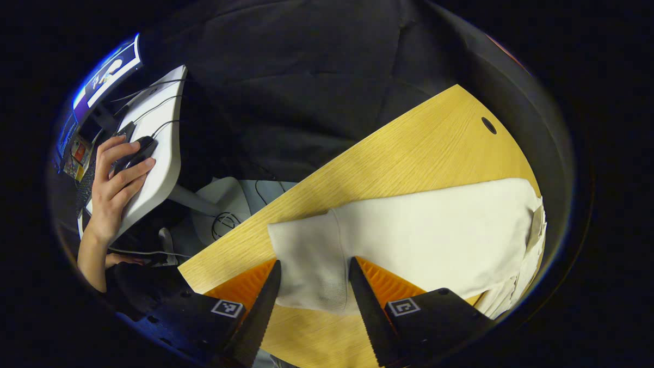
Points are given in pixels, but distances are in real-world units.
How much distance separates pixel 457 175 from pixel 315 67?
47.6cm

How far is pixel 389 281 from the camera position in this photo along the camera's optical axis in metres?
0.10

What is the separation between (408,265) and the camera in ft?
0.46

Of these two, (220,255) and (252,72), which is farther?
(252,72)

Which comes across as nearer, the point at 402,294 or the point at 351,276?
the point at 402,294

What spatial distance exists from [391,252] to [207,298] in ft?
0.51

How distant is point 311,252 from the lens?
0.14m

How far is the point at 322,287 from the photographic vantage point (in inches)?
5.04

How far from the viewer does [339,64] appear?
40.2cm

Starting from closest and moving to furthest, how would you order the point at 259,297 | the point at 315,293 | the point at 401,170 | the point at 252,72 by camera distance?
1. the point at 259,297
2. the point at 315,293
3. the point at 401,170
4. the point at 252,72

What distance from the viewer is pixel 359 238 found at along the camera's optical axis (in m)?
0.15

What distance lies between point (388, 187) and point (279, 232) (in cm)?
11.5

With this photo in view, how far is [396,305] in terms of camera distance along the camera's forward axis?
0.06m

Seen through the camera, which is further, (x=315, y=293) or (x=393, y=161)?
(x=393, y=161)

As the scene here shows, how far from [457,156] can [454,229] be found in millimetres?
117

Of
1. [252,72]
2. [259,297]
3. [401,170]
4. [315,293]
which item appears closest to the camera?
[259,297]

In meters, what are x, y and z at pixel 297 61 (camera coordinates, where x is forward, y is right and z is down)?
(0.371, -0.077, -0.393)

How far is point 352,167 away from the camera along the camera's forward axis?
0.17 m

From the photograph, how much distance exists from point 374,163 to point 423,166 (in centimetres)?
6.3

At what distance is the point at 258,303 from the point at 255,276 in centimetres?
3.5

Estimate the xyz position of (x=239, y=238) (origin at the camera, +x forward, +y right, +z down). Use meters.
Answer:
(0.143, -0.083, 0.059)

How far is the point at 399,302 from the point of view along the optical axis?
0.07 m

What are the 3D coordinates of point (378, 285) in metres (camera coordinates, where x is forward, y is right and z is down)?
(0.095, 0.036, 0.077)
